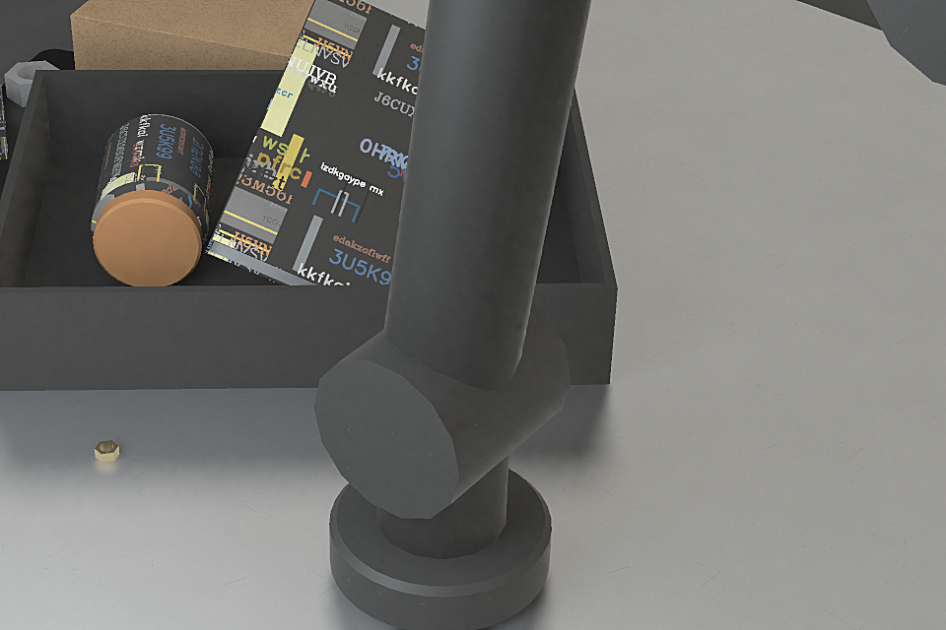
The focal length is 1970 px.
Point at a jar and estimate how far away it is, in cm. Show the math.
Position in the image: (153, 201)
Opposite edges: (97, 194), (210, 207)
Apparent span = sqrt((210 - 97)^2 + (207 - 194)^2) = 114 px
Physical span ≈ 7.6 cm
Distance from the camera = focal length * physical span / apparent span = 1970 * 7.6 / 114 = 131.3 cm
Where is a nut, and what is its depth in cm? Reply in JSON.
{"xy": [106, 451], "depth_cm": 120.5}
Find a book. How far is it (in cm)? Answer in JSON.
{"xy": [328, 155], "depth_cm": 132.3}
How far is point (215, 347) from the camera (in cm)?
125.4
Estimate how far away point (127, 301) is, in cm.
123.0
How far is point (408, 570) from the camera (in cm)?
108.1
